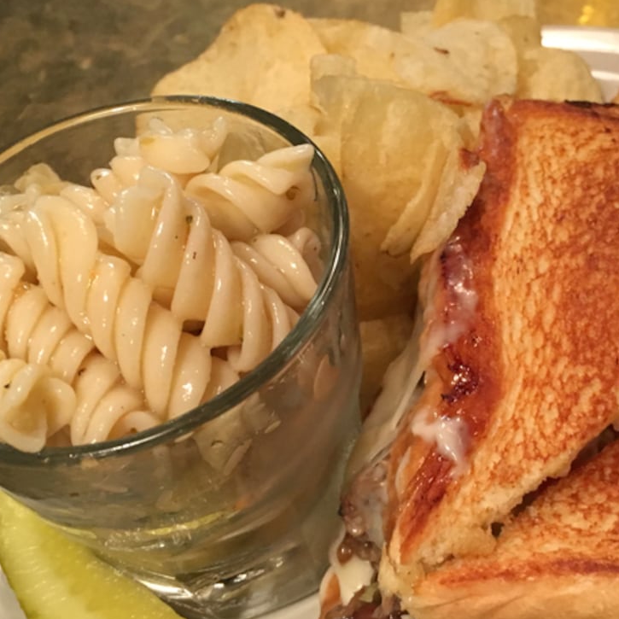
Looking at this photo, what's the depth of the grilled sandwich at [611, 289]?
Answer: Approximately 250 millimetres
